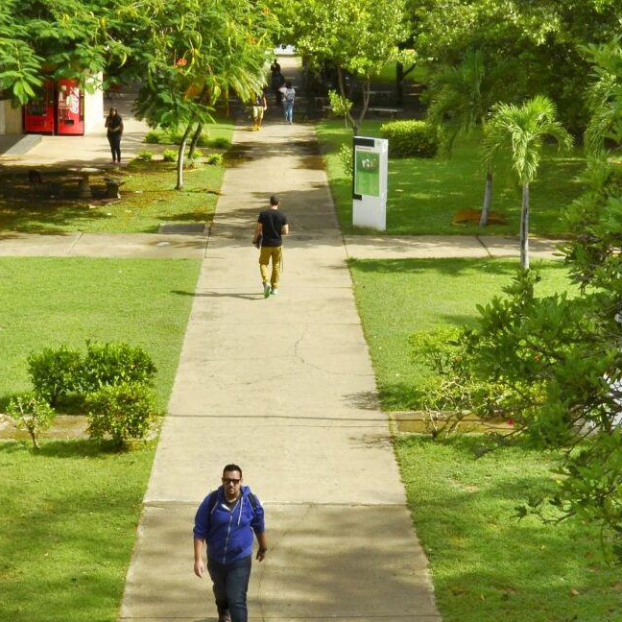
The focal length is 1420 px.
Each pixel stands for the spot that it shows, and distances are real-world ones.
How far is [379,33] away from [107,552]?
26281 mm

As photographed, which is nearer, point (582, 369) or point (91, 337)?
point (582, 369)

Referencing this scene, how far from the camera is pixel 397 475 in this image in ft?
43.0

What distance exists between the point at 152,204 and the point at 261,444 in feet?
52.1

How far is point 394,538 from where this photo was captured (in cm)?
1153

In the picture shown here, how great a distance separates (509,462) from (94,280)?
9942 millimetres

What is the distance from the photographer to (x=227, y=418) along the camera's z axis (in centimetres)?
1475

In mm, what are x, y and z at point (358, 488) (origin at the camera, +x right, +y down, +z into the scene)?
(428, 1587, 12724)

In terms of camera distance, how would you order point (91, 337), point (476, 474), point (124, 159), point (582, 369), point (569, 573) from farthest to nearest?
point (124, 159) > point (91, 337) > point (476, 474) > point (569, 573) > point (582, 369)

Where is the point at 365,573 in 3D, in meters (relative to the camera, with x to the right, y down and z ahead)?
(0.41, 2.00, 10.83)

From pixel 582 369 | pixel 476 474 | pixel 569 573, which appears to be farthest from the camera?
pixel 476 474

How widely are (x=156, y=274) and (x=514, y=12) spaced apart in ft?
28.1

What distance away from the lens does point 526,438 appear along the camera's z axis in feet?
20.3

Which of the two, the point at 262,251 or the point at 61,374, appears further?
the point at 262,251

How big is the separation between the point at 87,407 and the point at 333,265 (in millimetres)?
9917

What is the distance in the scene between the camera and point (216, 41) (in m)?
26.9

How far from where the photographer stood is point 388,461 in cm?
1350

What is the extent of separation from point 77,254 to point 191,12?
18.5 ft

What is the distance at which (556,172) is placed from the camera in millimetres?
32804

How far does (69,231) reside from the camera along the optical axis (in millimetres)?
26209

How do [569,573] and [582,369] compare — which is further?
[569,573]

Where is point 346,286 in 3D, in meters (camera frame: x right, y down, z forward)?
(0.53, -0.37, 21.49)

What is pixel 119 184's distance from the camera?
31304 millimetres
